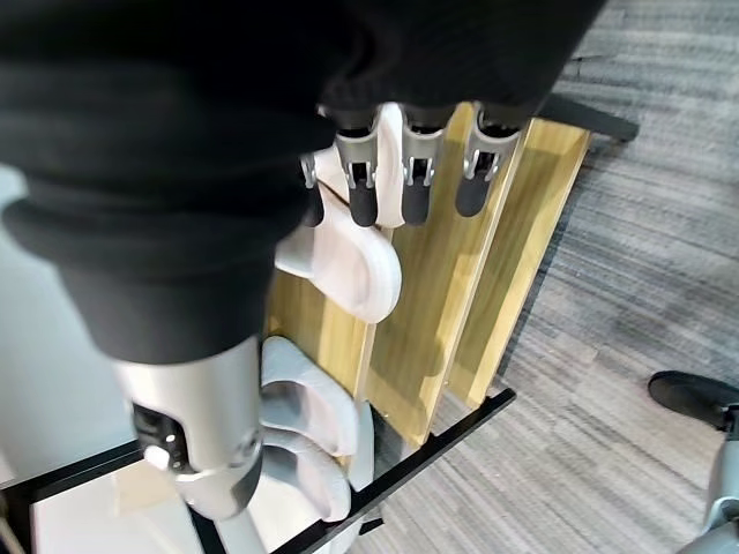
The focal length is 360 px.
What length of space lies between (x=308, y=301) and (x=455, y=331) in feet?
0.676

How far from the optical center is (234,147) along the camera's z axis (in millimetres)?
43

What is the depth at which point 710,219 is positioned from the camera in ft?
1.519

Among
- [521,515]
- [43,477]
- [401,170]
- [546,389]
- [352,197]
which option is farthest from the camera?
[521,515]

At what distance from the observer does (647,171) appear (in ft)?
1.659

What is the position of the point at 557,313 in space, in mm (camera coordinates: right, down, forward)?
(361, 32, 639)

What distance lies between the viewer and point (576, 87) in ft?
1.812

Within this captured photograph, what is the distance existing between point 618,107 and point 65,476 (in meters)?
0.902

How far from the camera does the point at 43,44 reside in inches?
1.25

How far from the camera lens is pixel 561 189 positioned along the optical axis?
0.515 meters

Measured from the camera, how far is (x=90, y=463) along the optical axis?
1.519 feet

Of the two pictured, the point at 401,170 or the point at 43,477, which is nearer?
the point at 401,170

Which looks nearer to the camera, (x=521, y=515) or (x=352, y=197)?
(x=352, y=197)

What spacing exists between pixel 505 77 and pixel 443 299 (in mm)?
446

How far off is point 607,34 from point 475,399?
2.052 feet

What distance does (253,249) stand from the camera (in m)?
0.050

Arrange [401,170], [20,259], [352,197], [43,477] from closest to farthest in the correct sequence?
[352,197]
[401,170]
[20,259]
[43,477]

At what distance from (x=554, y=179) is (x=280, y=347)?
45.6 centimetres

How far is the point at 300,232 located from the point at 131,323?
0.330m

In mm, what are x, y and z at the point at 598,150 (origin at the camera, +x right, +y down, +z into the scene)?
(373, -221, 546)

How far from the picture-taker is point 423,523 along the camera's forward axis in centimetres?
102.9

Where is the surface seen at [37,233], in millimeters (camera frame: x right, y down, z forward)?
(-36, -7, 40)

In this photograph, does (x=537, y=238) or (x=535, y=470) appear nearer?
(x=537, y=238)
